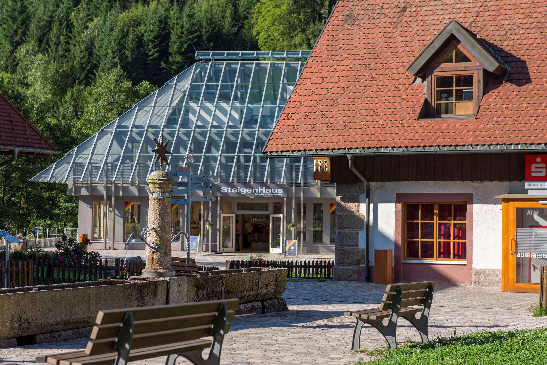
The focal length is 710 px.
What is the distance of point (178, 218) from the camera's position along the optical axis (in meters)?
36.3

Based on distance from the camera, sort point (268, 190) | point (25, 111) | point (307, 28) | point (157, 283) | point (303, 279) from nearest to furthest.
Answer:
point (157, 283)
point (303, 279)
point (268, 190)
point (25, 111)
point (307, 28)

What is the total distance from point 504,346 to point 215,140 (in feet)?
93.8

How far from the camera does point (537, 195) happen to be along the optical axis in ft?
48.9

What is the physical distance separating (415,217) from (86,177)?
22820mm

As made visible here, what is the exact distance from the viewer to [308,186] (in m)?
33.3

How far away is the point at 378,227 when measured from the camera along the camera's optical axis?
17.1 meters

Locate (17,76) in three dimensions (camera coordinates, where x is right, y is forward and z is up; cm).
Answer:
(-2374, 6544, 985)

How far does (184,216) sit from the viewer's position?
118 feet

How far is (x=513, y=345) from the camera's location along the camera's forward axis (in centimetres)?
791

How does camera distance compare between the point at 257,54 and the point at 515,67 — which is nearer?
the point at 515,67

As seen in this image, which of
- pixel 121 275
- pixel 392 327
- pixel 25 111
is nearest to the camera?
pixel 392 327

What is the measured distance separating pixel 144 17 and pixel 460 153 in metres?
69.0

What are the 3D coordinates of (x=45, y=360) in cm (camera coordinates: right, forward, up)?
(-167, 517, -130)

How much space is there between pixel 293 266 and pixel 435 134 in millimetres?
5970

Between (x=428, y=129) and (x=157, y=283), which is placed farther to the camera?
(x=428, y=129)

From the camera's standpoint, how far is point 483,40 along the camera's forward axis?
16.7 meters

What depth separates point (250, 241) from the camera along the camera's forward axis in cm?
3572

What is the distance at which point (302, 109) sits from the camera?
1734 cm

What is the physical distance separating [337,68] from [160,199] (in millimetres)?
9241

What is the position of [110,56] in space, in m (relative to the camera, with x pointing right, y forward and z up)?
(-16.41, 70.94, 12.61)

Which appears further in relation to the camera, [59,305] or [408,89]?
[408,89]

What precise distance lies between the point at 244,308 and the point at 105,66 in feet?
206
